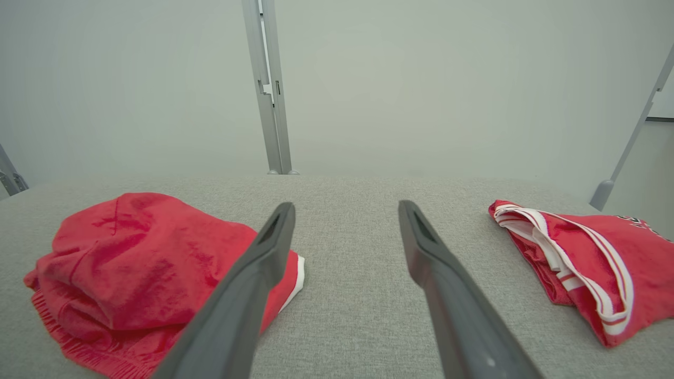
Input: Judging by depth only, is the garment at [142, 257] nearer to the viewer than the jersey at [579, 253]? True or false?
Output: True
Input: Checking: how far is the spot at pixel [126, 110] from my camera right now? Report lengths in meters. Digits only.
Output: 0.775
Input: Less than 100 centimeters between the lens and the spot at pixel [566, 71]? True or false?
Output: True
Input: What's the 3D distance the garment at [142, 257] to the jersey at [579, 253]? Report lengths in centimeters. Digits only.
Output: 38.2
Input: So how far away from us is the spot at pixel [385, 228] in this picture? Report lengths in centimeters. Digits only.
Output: 32.7
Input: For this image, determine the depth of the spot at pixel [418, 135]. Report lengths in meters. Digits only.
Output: 0.728
